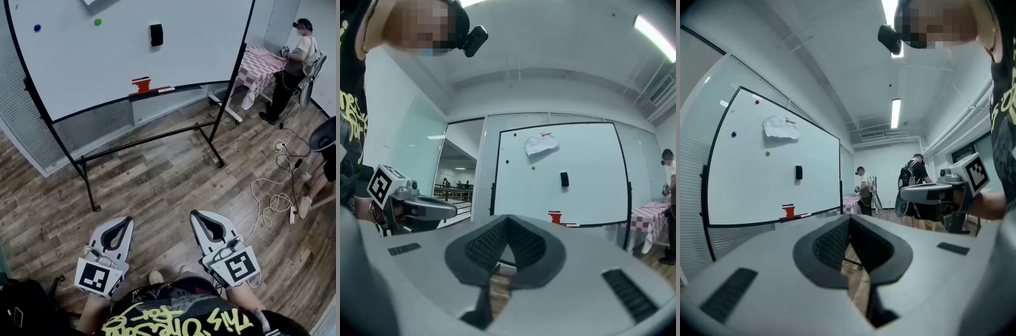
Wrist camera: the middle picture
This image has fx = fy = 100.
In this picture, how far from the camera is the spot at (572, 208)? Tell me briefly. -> Roughly 63 centimetres.
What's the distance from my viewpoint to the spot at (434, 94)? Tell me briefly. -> About 153 centimetres.
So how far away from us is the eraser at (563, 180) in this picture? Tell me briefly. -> 68 centimetres from the camera.
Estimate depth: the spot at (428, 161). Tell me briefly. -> 142 centimetres from the camera.
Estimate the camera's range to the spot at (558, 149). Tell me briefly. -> Maybe 80 centimetres.
